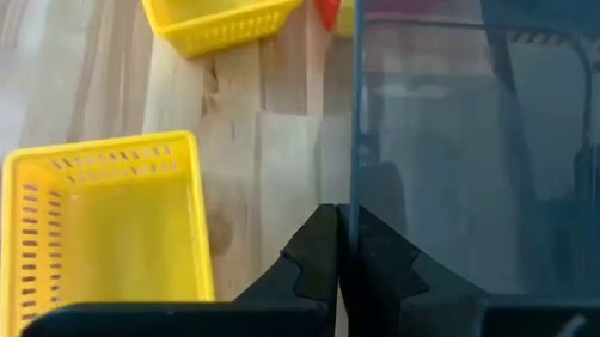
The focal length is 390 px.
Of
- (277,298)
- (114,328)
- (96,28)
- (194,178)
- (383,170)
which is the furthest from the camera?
(96,28)

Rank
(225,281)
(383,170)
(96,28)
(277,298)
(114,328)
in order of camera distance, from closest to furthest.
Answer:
(114,328), (277,298), (383,170), (225,281), (96,28)

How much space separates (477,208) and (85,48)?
0.32 m

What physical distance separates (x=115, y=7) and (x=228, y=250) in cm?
23.2

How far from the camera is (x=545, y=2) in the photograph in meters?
0.21

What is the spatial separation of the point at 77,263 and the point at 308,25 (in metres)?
0.27

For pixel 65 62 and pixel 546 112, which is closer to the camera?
pixel 546 112

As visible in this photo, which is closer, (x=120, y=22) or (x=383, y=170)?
(x=383, y=170)

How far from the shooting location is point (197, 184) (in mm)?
247

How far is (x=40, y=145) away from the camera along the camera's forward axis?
0.30m

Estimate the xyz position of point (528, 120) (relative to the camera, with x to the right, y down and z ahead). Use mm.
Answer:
(131, -28, 217)

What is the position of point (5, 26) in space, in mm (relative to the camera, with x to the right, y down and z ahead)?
(-242, -117, 316)

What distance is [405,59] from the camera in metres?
0.22

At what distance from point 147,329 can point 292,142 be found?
11.52 inches

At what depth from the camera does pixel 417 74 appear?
217 millimetres

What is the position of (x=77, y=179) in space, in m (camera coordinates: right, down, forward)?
(-0.159, 0.008, 0.278)

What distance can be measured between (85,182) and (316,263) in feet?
0.87

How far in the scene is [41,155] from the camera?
242 millimetres

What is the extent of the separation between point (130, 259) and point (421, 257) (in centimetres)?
26.2

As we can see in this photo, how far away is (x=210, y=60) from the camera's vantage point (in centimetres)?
33.4

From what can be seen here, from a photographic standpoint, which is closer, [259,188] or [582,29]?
[582,29]

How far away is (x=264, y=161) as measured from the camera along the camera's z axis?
31.9cm

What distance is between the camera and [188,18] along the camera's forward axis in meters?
0.34
